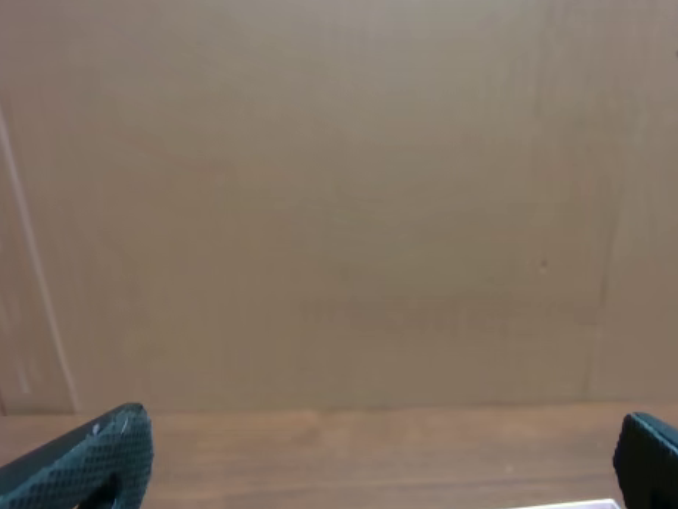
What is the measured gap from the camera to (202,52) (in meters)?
0.596

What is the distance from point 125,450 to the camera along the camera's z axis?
0.295 feet

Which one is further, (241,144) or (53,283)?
(53,283)

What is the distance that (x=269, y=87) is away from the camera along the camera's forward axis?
1.988 ft

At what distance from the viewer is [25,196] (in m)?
0.669

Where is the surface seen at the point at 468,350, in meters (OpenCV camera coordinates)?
(0.200, 0.149, 0.721)

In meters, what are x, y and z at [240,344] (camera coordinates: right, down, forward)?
(-0.145, 0.135, 0.730)

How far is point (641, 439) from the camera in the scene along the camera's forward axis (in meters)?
0.081

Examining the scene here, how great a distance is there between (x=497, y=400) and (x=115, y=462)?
0.755 metres

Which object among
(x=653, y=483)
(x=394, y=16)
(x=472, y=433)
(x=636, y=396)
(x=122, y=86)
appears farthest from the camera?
(x=636, y=396)

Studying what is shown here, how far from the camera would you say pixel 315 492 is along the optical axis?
0.604 metres

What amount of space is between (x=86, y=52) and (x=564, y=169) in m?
0.622

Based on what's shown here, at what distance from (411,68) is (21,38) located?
1.525 feet

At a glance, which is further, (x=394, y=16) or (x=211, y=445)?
(x=211, y=445)

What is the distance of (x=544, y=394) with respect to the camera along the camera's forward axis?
2.444 feet

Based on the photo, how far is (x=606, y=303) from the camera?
0.689m

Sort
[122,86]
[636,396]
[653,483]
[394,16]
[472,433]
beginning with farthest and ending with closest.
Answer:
1. [636,396]
2. [472,433]
3. [122,86]
4. [394,16]
5. [653,483]

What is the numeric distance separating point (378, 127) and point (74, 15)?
0.379 metres

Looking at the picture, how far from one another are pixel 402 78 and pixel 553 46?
0.194 metres

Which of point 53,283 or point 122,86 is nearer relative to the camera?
point 122,86

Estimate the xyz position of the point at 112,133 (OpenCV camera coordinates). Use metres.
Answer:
(-0.285, -0.154, 0.634)

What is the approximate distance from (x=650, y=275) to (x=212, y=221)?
2.106ft

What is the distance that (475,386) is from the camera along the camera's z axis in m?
0.743
